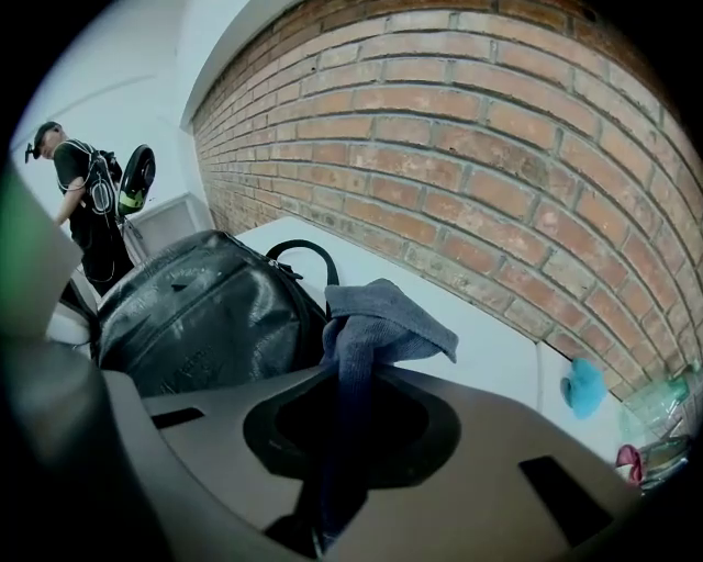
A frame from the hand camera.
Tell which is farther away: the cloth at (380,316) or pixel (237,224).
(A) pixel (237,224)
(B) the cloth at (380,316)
A
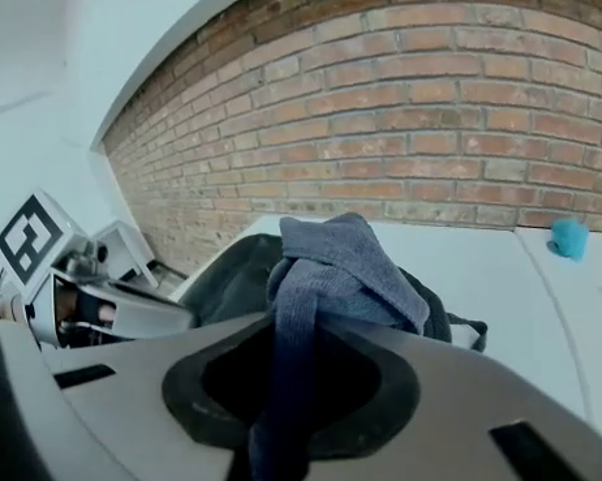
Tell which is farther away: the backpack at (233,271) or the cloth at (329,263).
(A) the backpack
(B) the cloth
A
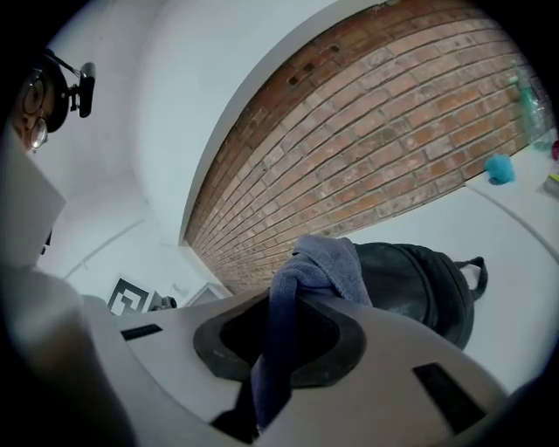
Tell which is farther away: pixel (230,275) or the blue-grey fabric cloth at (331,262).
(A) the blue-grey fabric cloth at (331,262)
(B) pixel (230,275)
B
